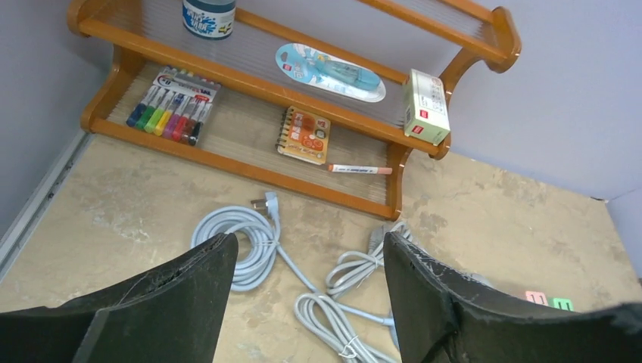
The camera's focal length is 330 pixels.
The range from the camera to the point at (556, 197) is 772mm.
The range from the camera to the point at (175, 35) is 415mm.
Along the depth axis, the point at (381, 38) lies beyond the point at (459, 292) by 412mm.
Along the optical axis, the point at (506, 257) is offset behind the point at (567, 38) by 146mm.
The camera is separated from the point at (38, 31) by 354mm.
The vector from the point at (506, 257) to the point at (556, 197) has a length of 278mm.
